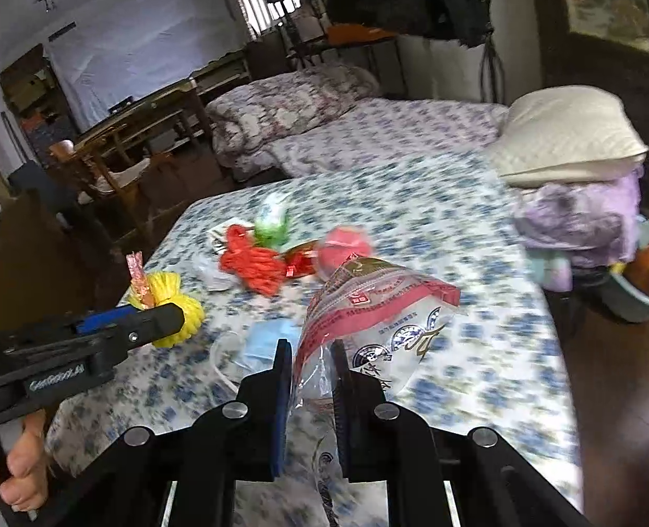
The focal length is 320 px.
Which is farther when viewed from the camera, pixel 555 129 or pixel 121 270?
pixel 121 270

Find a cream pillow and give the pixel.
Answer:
(566,133)

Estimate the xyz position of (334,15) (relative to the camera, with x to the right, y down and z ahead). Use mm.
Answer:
(46, -875, 884)

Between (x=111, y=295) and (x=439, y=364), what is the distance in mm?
1611

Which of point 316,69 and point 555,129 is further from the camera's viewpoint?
point 316,69

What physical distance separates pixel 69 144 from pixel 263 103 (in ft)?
3.46

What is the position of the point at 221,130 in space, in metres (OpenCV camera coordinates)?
(-0.470, -0.621, 1.350)

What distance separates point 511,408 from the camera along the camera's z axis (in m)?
0.17

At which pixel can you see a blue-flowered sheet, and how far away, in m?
[441, 237], 0.304 m

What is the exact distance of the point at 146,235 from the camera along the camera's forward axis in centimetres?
138.2

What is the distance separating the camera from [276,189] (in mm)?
486

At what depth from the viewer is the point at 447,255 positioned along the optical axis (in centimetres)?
28.3

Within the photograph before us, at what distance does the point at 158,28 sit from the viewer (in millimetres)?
2239

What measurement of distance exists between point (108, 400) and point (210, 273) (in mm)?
176

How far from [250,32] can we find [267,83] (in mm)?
1762

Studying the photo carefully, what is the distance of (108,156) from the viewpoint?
1528mm

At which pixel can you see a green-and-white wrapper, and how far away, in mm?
(274, 222), 308 mm

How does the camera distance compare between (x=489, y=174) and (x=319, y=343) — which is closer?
(x=319, y=343)

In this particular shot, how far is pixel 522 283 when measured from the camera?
236mm

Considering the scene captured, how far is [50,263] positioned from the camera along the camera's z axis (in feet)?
3.22

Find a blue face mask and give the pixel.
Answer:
(271, 336)
